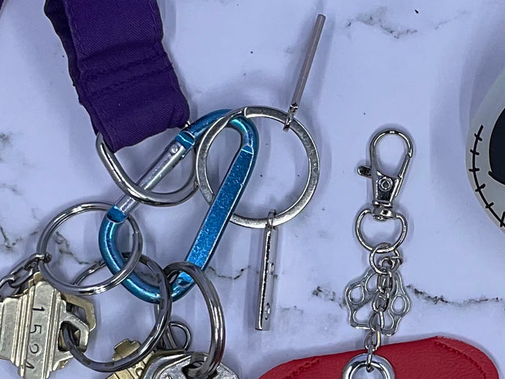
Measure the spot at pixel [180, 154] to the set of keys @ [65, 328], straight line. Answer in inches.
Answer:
approx 2.0 inches
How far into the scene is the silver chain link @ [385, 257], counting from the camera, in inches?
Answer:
That's 11.2 inches.
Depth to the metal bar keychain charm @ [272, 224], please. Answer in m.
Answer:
Its depth is about 0.279 metres.
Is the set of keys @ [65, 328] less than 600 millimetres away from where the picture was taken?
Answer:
yes
